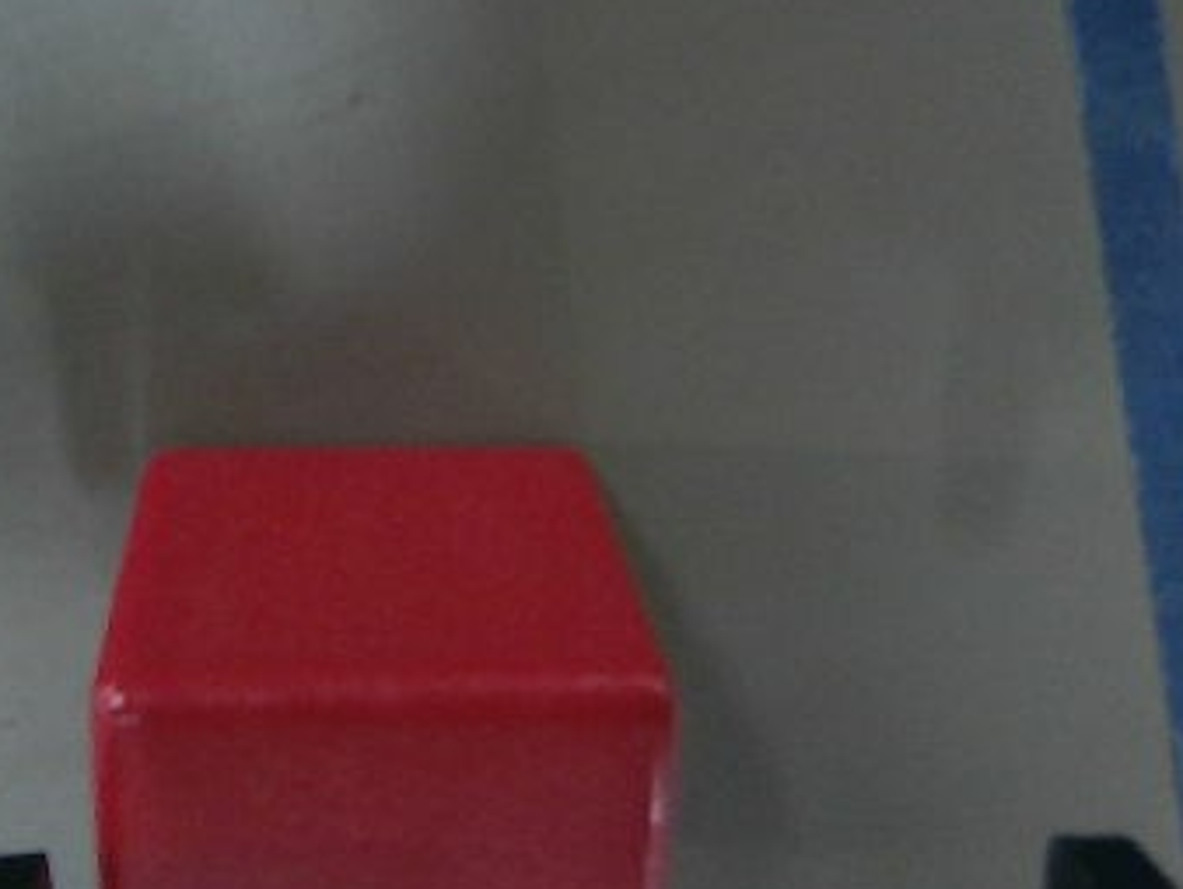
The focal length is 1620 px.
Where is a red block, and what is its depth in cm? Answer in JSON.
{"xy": [383, 712], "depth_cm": 13.3}
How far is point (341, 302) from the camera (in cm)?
17.7
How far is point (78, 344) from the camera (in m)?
0.18
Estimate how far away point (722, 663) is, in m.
0.19
